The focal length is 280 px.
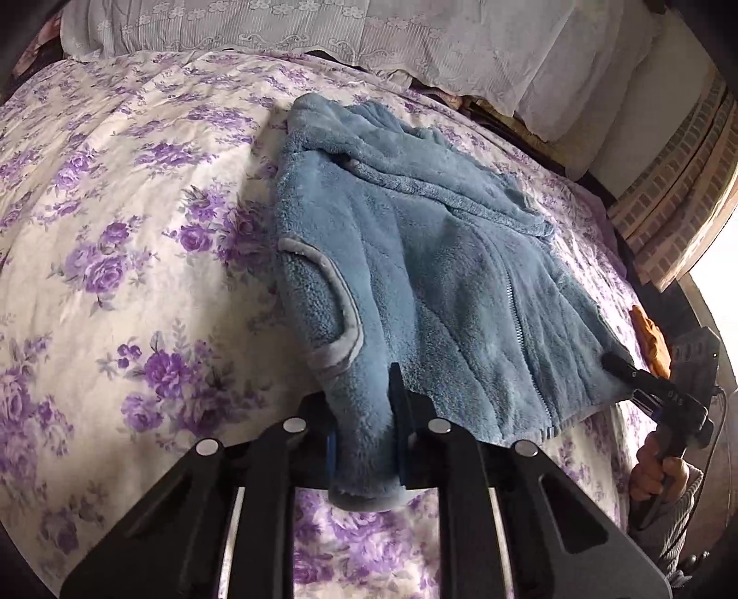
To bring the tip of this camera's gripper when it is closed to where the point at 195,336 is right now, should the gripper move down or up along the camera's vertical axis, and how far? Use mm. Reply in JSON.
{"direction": "up", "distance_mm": 20}

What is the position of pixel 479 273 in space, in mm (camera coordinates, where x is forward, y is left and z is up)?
(182, -77, 20)

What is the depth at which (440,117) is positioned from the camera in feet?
1.60

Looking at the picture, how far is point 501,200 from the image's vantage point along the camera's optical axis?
28.0 centimetres

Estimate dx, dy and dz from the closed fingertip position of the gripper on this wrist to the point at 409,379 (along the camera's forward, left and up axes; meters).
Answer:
(-0.002, -0.021, -0.001)

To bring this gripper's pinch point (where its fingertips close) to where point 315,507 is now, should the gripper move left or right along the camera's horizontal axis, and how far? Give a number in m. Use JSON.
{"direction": "left", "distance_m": 0.019}

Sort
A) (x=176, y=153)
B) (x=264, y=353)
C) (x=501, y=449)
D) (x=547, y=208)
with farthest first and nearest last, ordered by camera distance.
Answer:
(x=547, y=208), (x=176, y=153), (x=264, y=353), (x=501, y=449)

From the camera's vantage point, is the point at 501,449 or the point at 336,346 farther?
the point at 336,346

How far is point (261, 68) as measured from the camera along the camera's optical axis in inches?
13.55

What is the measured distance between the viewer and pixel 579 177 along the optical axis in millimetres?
762

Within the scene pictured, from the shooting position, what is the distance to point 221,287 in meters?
0.13

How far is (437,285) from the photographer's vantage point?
0.17 metres

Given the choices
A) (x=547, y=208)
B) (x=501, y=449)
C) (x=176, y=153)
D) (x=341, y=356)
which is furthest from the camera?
(x=547, y=208)

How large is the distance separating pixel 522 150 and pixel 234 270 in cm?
92.1

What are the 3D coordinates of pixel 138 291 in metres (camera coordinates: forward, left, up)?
(0.096, 0.101, 0.005)

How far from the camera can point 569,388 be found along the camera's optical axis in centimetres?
16.1

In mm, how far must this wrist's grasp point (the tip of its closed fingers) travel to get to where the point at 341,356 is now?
40

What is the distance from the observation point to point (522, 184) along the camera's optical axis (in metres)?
0.50

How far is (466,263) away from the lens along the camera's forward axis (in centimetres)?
18.7

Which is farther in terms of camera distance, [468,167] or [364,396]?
[468,167]

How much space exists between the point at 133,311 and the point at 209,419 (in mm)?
57

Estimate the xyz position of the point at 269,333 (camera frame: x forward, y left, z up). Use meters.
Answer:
(0.127, 0.045, -0.015)

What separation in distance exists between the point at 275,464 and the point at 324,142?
0.23 m

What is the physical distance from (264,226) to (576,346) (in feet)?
0.85

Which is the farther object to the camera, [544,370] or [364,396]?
[544,370]

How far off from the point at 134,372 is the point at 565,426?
0.821ft

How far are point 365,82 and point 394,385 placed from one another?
0.65 metres
